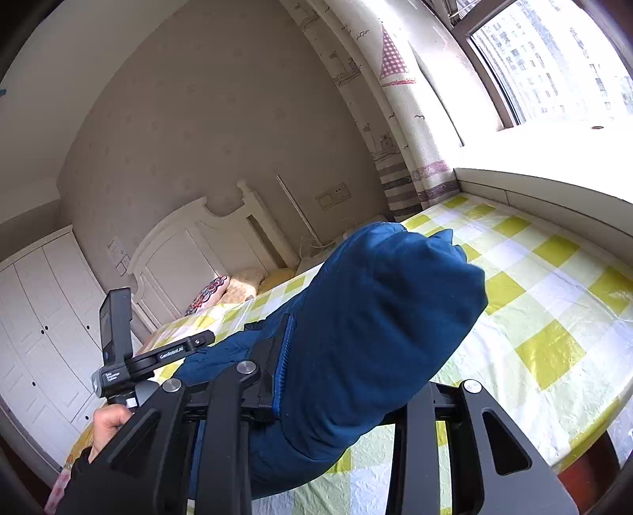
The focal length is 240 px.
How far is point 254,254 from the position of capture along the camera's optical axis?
1407mm

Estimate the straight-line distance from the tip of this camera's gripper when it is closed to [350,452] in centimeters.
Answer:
14.2

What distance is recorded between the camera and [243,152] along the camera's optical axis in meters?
1.226

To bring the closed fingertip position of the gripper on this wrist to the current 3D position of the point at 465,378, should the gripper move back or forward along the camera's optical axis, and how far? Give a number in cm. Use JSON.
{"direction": "forward", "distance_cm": 4.1}

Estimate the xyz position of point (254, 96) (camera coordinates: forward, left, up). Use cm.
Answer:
(109.5, 35.9, 92.0)

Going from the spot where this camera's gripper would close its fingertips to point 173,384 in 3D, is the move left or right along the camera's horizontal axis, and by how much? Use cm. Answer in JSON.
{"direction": "left", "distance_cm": 5.0}

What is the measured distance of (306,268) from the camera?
120.2 centimetres

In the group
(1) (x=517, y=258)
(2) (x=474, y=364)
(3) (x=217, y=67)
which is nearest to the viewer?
(2) (x=474, y=364)

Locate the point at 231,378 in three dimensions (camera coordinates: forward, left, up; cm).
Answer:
(7.0, 2.9, -3.8)

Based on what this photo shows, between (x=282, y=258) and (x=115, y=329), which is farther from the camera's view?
(x=282, y=258)

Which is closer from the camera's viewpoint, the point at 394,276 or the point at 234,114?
the point at 394,276

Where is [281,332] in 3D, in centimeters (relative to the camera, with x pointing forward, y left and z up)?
(9.1, 1.5, -2.7)

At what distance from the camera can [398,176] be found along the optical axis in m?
0.909

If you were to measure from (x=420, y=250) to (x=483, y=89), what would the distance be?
0.999 m

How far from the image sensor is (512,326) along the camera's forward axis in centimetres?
17.8

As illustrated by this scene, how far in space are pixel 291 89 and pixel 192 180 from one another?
0.800 meters

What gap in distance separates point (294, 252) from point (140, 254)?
47.42 inches

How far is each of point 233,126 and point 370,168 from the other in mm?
806

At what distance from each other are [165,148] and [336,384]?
171.0 centimetres

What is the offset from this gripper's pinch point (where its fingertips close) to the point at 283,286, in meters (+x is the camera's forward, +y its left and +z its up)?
(0.528, 0.096, -0.031)

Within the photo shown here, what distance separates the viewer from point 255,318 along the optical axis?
1.891 feet

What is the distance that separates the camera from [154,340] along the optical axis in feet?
2.281

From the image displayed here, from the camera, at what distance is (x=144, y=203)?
1.379 metres

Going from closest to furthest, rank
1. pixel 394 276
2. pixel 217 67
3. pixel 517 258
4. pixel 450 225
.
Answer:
1. pixel 394 276
2. pixel 517 258
3. pixel 450 225
4. pixel 217 67

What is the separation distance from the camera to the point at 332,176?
1.246m

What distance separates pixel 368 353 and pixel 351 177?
128.2 cm

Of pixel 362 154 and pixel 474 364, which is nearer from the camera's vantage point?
pixel 474 364
